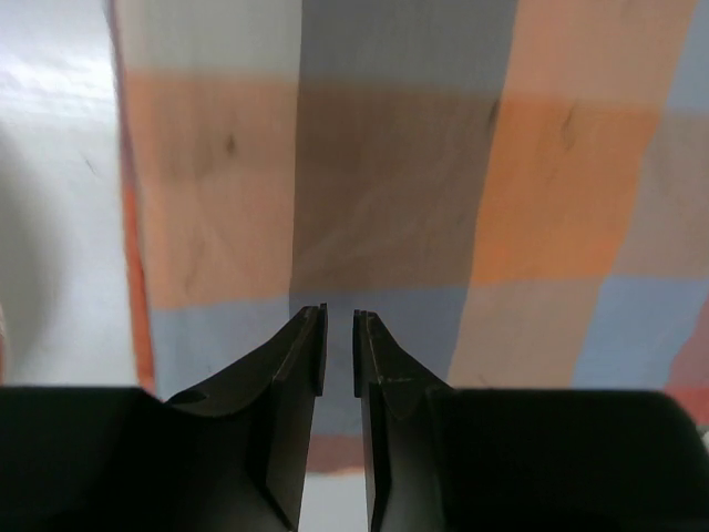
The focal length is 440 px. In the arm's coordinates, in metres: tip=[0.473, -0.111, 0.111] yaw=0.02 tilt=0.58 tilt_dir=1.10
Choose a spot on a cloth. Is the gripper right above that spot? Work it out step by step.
Cloth: at (473, 171)
Going straight down, the gripper lands at: (296, 246)
Gap right in the picture: about 0.096 m
Gap up in the picture: about 0.034 m
Picture right, in the arm's axes = (cos(yaw), sin(yaw)) = (cos(0.02), sin(0.02)) = (1.000, 0.020)
Picture up, in the arm's axes = (-sin(yaw), cos(yaw)) = (-0.020, 1.000)
Move = gap right * picture right + gap up * picture up = 0.096 * (1.000, 0.020) + 0.034 * (-0.020, 1.000) = (0.095, 0.036) m
Goal = tip + move = (0.473, -0.111) + (0.095, 0.036) = (0.568, -0.075) m
Length of the move = sqrt(0.095^2 + 0.036^2) = 0.102 m
Lined up (within 0.02 m)? 0.102 >= 0.02, so no
